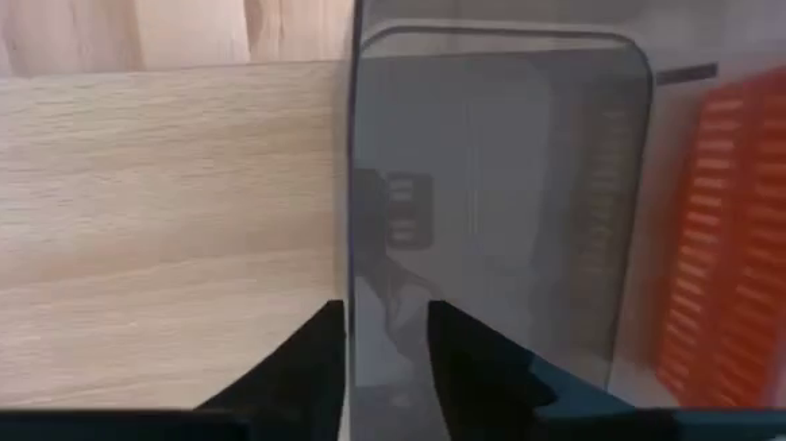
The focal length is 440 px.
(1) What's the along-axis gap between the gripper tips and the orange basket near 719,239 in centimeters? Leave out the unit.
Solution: 6.7
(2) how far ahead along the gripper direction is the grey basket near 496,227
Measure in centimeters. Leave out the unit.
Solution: 7.0
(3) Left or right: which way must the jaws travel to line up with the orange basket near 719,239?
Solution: right
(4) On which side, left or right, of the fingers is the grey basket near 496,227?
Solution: right
